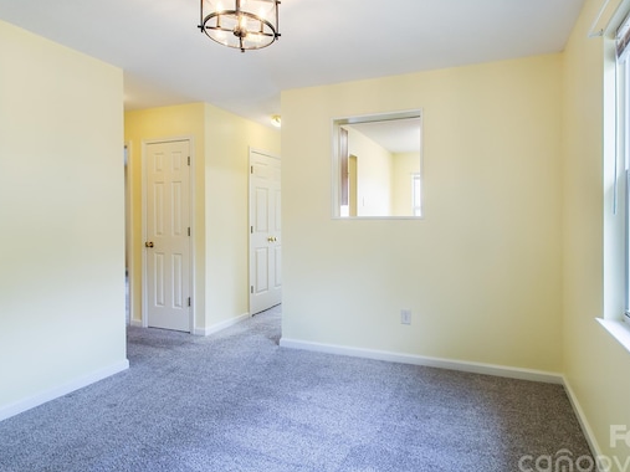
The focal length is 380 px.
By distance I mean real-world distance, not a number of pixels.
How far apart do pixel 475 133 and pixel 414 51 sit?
2.52ft

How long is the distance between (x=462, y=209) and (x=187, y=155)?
9.31 ft

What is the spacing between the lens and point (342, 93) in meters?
3.29

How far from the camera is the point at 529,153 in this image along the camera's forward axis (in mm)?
2658

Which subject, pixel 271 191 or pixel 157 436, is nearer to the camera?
pixel 157 436

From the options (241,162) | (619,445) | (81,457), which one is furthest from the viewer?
(241,162)

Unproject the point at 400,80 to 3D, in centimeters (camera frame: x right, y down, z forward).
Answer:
(72, -130, 307)

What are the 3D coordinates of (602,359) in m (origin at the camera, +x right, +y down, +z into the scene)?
(1.36, 0.58, 1.69)

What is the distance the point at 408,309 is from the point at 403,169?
2283 millimetres

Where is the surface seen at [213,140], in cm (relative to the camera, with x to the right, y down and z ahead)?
(-107, -101, 407)

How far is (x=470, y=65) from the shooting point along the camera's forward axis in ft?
9.23

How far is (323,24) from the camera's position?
228 cm

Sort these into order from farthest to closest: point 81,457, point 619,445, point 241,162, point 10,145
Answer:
point 241,162 → point 10,145 → point 81,457 → point 619,445

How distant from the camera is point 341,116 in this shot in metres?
3.30

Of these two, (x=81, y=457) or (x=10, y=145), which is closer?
(x=81, y=457)

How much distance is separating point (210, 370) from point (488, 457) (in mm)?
2087

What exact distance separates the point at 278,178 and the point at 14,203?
3113 millimetres

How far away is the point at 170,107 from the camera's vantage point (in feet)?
13.4

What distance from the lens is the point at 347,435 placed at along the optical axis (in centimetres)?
209

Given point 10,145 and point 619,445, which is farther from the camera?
point 10,145

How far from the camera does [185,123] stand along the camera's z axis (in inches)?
159

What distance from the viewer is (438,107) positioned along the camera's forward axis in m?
2.94

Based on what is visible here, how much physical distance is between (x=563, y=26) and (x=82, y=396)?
155 inches
